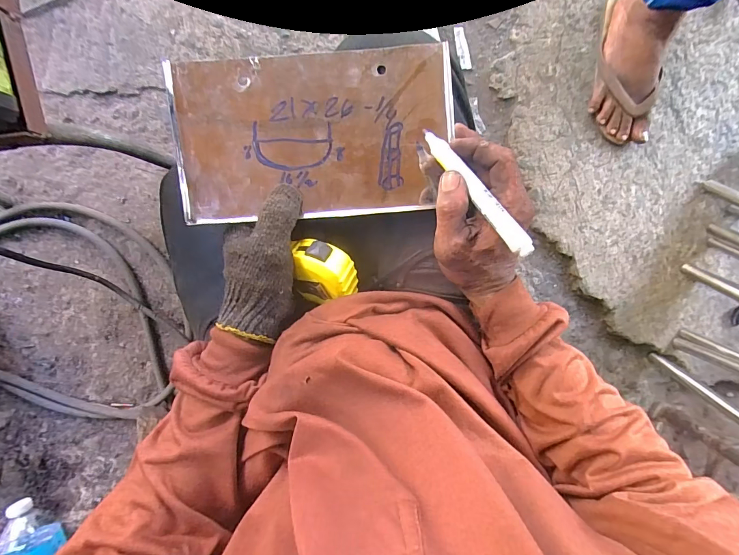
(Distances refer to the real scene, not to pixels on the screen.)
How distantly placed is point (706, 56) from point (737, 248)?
0.338 metres

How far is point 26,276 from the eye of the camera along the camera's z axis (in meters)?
0.610

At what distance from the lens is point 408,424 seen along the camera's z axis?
0.267 m

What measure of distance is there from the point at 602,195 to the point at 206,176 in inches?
25.60

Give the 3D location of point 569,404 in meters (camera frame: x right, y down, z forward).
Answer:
(0.157, 0.100, 0.298)

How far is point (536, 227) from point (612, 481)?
474 millimetres

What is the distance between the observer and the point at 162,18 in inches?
22.96

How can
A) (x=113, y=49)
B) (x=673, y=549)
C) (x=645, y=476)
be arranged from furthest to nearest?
(x=113, y=49), (x=645, y=476), (x=673, y=549)

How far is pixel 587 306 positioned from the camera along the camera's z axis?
0.716m

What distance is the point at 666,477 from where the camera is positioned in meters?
0.272

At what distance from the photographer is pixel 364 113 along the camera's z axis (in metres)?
0.333

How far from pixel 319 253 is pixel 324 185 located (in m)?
0.063

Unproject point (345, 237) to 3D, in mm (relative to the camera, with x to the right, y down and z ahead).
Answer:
(-23, -38, 365)

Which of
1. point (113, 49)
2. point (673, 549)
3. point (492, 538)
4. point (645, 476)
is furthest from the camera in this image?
point (113, 49)

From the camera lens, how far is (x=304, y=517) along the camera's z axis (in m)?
0.220

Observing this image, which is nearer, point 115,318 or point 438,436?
point 438,436

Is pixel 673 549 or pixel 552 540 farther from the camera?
pixel 673 549

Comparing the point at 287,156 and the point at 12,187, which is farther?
the point at 12,187

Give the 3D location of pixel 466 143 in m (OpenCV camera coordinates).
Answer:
(0.076, -0.104, 0.297)

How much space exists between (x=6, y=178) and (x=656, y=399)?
48.26 inches

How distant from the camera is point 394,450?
0.867 ft

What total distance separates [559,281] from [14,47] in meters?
0.800

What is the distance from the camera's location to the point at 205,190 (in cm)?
33.1
